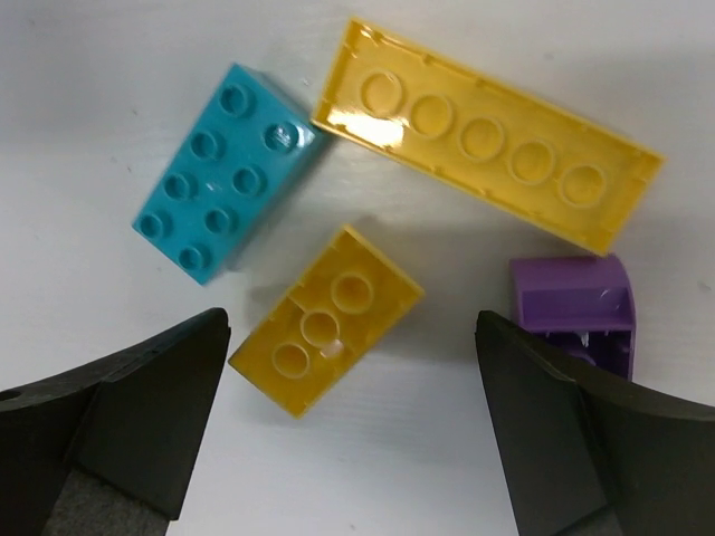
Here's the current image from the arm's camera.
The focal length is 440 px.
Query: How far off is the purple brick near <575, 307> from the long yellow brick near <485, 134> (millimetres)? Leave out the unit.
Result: 56
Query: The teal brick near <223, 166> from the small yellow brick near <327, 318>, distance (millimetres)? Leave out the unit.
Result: 56
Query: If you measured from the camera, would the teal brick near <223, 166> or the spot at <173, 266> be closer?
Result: teal brick near <223, 166>
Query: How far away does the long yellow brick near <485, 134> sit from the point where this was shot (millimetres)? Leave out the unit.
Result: 126
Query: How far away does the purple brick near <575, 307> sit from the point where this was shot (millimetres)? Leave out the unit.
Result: 124
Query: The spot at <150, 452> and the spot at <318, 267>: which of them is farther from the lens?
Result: spot at <318, 267>
